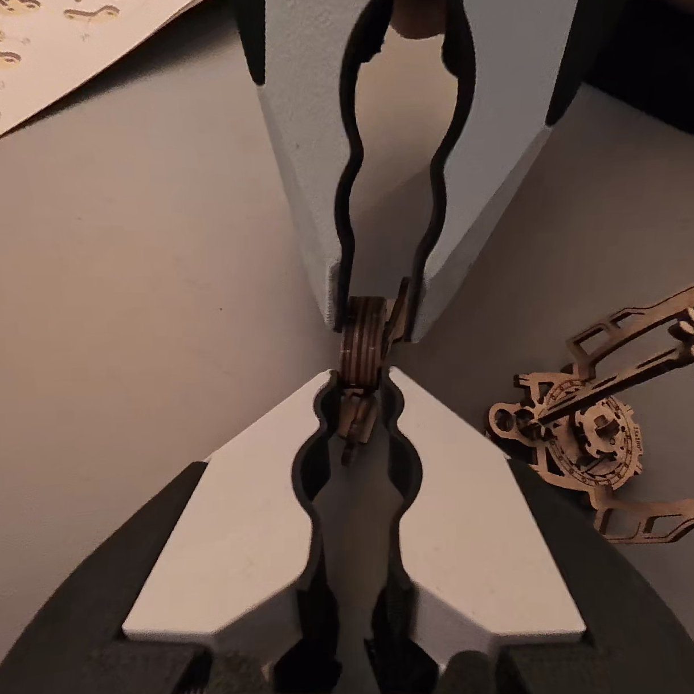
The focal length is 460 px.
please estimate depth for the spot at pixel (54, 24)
Looks like 20.9 cm.
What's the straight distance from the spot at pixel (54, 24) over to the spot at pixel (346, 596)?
Roughly 24.5 cm in a straight line.
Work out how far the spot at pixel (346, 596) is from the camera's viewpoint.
Approximately 13.3 cm.
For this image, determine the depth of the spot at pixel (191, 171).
19.7 cm or so.
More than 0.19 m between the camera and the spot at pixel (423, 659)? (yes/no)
no
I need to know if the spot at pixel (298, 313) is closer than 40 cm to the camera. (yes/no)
yes
